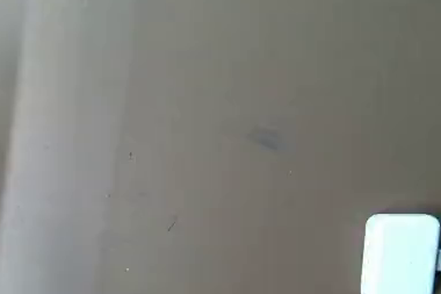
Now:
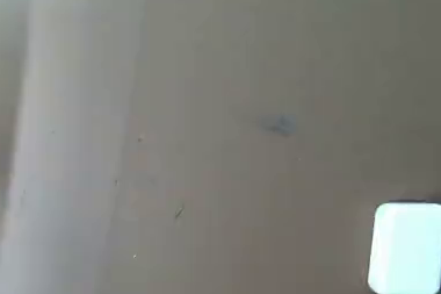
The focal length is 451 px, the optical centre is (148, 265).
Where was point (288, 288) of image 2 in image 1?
out of view
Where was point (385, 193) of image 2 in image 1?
[375, 204]
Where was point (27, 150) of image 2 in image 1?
[20, 165]
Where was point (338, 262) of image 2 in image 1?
[330, 273]
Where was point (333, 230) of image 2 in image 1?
[325, 242]
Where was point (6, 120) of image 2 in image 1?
[0, 135]
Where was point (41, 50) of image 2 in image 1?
[33, 67]
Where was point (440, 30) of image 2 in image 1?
[426, 45]
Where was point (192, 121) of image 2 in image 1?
[183, 135]
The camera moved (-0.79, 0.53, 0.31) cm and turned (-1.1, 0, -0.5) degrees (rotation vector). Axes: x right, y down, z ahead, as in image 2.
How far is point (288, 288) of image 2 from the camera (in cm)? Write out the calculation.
Match in image 1: out of view, so can't triangulate
Depth by eye ≈ 56.1 cm
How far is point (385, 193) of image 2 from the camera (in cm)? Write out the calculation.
Match in image 1: (375, 204)
Lens distortion: small
With the camera's turn undone = (375, 204) rotated by (1.1, 0, 0.5) degrees = (376, 197)
Shift in x = 376 - 385 = -9 px, too small to triangulate
Depth by eye ≈ 52.8 cm
